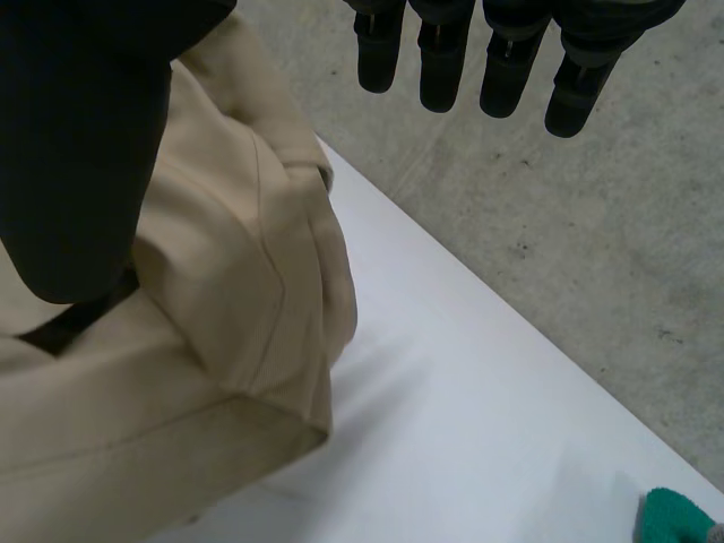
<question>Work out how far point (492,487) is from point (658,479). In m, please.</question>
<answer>About 0.281 m.</answer>
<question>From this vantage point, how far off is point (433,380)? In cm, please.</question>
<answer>About 38.9 cm.</answer>
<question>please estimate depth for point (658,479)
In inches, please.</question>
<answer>About 18.7 in.</answer>
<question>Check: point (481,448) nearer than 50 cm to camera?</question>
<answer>Yes.</answer>
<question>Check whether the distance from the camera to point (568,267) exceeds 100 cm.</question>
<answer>No.</answer>
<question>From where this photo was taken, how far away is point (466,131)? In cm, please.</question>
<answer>About 65.3 cm.</answer>
